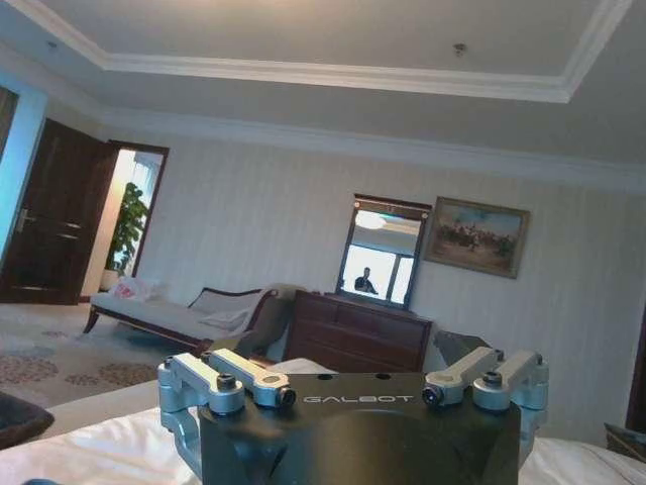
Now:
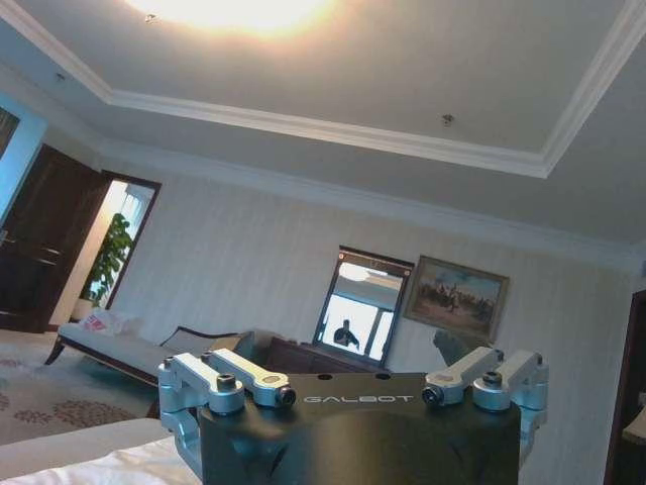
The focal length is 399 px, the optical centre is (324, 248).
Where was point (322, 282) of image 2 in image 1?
[340, 232]
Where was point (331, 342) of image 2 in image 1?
[353, 290]
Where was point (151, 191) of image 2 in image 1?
[160, 157]
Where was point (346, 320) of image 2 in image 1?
[367, 268]
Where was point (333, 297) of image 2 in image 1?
[351, 247]
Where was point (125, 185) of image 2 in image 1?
[133, 153]
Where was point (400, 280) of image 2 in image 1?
[418, 224]
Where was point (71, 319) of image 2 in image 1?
[100, 289]
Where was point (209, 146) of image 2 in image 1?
[212, 103]
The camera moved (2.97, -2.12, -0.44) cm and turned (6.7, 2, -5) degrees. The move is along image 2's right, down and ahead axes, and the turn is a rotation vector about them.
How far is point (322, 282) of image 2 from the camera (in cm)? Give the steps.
Same point in image 1: (340, 232)
Lens distortion: small
With the camera's turn undone = (340, 232) rotated by (-6.7, -2, 5) degrees = (325, 280)
Disparity in x = 325 - 322 = 3 px, too small to triangulate
Estimated depth ≈ 387.5 cm
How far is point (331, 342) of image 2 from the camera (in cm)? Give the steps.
Same point in image 1: (353, 290)
Lens distortion: small
With the camera's turn undone = (353, 290) rotated by (-6.7, -2, 5) degrees = (334, 340)
Disparity in x = 334 - 331 = 3 px, too small to triangulate
Estimated depth ≈ 367.5 cm
